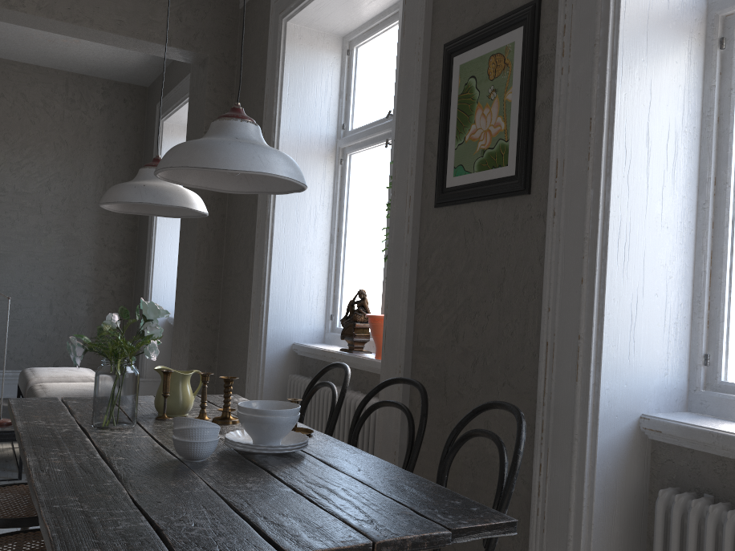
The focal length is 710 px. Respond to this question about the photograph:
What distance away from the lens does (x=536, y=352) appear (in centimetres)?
213

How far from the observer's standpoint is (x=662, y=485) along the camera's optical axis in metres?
1.96

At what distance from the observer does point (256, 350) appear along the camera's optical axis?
4.16m

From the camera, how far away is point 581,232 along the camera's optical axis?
77.4 inches

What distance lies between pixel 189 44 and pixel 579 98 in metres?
3.48

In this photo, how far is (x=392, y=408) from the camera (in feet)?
9.12

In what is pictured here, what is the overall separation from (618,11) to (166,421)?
1.89m

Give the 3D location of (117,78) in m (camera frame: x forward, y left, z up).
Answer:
(7.40, 2.57, 2.03)

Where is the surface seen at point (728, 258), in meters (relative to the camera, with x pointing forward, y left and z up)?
(2.04, -1.05, 0.05)

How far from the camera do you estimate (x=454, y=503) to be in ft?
5.29

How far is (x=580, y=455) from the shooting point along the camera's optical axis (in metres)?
1.92

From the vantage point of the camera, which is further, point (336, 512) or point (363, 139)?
point (363, 139)

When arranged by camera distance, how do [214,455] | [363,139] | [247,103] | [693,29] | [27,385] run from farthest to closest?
[27,385] → [247,103] → [363,139] → [693,29] → [214,455]

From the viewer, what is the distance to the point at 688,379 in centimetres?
207

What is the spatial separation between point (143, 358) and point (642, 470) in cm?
566

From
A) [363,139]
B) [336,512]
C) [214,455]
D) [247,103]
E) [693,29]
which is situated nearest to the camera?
[336,512]

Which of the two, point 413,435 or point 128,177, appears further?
point 128,177

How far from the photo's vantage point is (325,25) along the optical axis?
4168 mm

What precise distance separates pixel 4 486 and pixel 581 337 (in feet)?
6.73

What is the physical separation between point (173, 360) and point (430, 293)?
301 cm

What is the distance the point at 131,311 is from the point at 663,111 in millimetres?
6528

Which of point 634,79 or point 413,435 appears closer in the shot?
point 634,79

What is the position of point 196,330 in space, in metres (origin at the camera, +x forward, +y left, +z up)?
(4.83, 1.15, -0.37)
